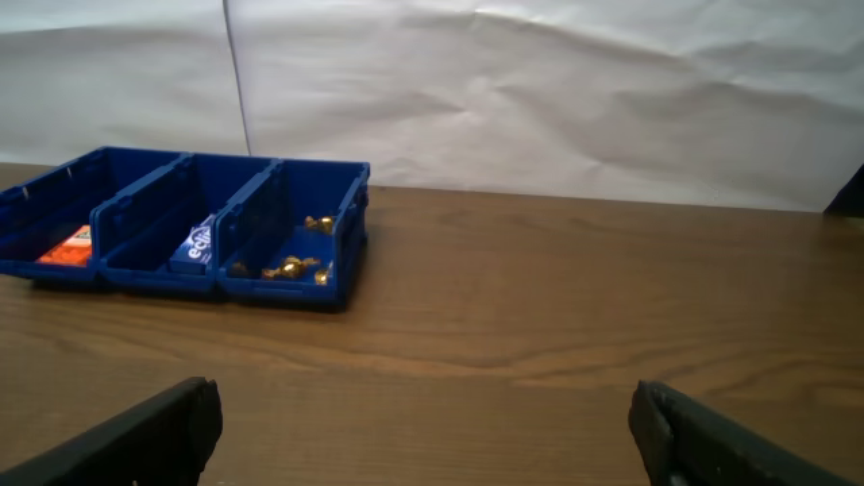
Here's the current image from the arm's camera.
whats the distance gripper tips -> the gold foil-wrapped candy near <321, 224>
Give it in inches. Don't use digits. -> Seventeen inches.
